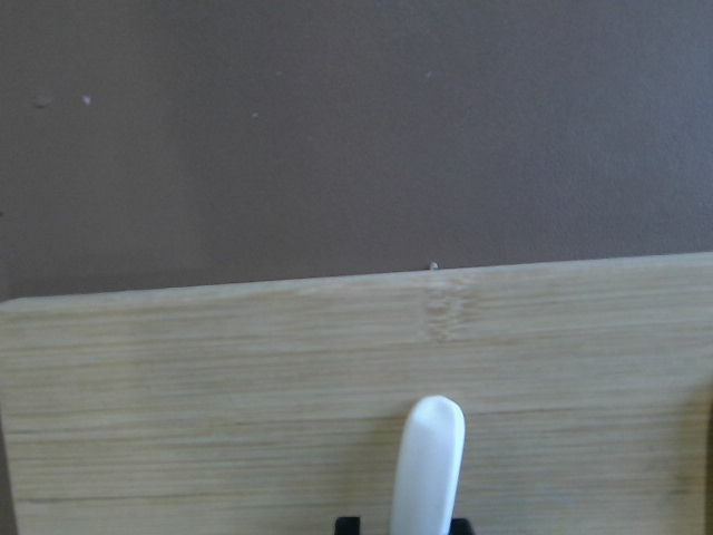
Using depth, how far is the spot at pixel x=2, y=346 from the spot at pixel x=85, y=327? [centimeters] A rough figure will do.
3 centimeters
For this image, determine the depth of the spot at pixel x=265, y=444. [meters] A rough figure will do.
0.16 meters
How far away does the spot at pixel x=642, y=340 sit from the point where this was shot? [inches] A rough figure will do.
6 inches
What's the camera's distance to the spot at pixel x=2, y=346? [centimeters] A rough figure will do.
16 centimeters
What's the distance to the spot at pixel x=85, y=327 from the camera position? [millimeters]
159 millimeters
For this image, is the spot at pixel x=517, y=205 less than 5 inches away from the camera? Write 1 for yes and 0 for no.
0
